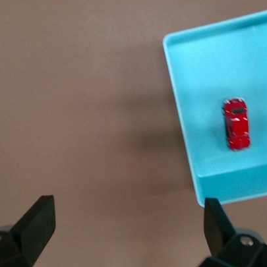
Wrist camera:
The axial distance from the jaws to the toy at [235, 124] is 34.1 centimeters.
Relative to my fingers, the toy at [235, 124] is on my right.
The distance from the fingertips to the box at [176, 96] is 31.4 centimeters.
